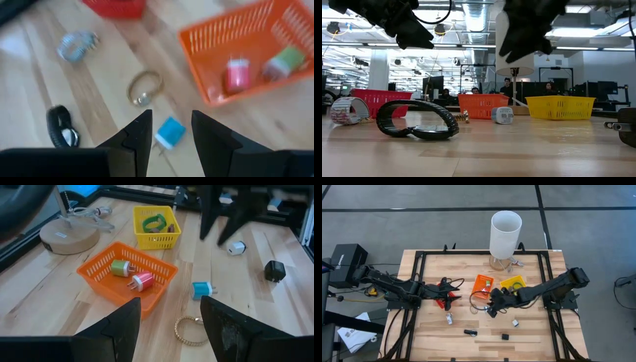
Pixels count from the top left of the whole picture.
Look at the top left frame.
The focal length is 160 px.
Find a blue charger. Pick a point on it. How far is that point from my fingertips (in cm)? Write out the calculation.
Where the fingertips would meet: at (172, 116), depth: about 10.9 cm
Blue charger: at (168, 133), depth: about 20.2 cm
Ahead = object depth - fingertip depth = 20.2 - 10.9 = 9.3 cm
Right of the fingertips: about 0.4 cm
Down from the fingertips: about 3.6 cm
Total distance = sqrt(ahead^2 + right^2 + down^2) = sqrt(9.3^2 + 0.4^2 + 3.6^2) = 10.0 cm
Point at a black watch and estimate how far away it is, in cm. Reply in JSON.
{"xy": [61, 126], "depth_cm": 25.2}
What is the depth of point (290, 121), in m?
0.200
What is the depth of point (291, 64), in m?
0.192
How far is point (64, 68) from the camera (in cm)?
31.7
